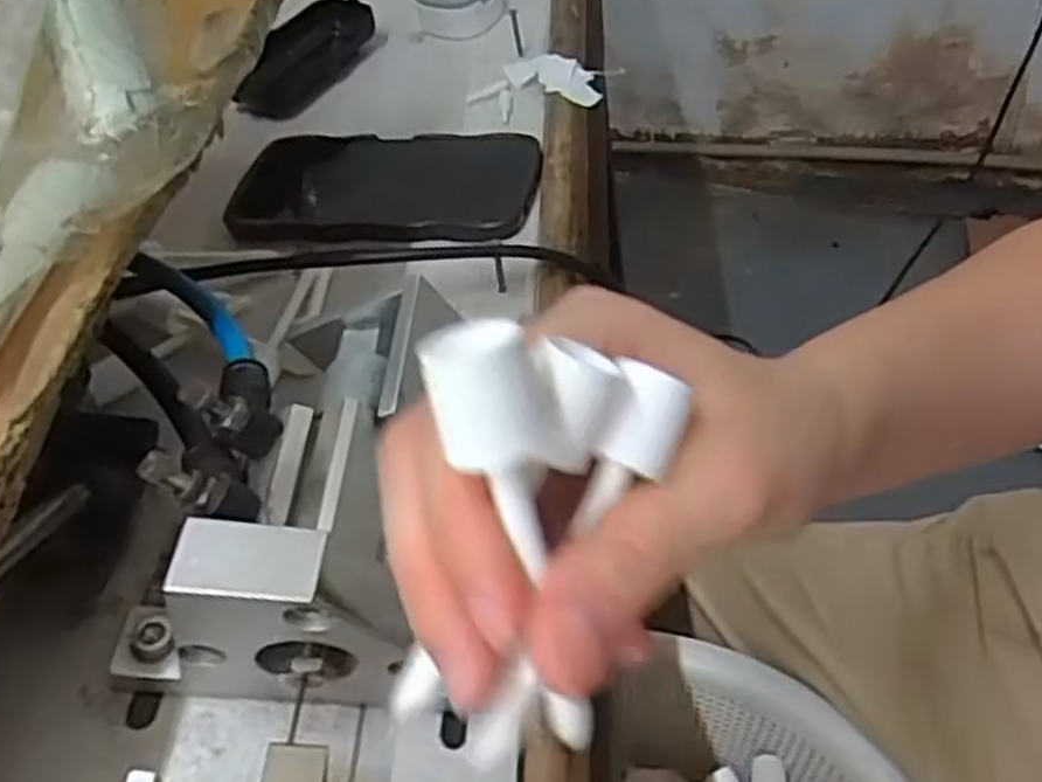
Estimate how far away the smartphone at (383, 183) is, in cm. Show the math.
Edge pixels: (235, 189), (539, 185)
Real span across the line of sight ≈ 17.1 cm
Span in the image = √((539 - 235)² + (189 - 185)²) = 304 px
Focal length ≈ 900 px
Distance from the camera = focal length × real span / span in the image = 900 × 17.1 / 304 = 50.6 cm
